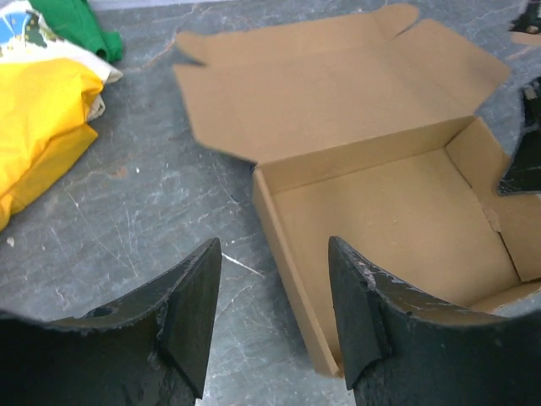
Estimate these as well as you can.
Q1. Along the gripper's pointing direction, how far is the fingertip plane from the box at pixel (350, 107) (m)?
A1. 0.23

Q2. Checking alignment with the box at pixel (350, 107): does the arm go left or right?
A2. right

